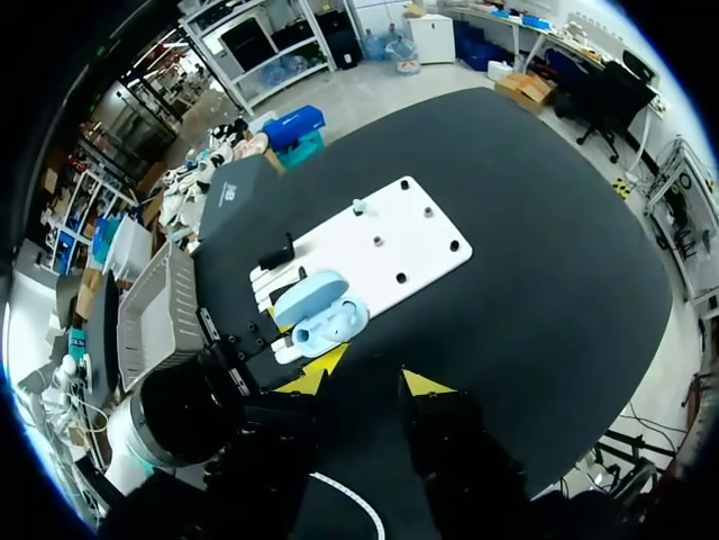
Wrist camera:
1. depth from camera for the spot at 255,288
Estimated at 34.4 centimeters.
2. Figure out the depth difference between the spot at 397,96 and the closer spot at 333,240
Depth difference is 124.3 centimeters.
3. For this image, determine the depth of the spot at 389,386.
The camera is 26.4 centimeters from the spot at 389,386.
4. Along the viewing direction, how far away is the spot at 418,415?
Looks like 7.7 centimeters.
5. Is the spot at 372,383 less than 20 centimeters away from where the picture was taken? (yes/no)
No.
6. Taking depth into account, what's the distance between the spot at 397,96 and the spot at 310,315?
I'd say 219.8 centimeters.
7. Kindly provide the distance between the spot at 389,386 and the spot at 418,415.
It's about 20.2 centimeters.
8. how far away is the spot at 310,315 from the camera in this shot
The depth is 13.7 centimeters.
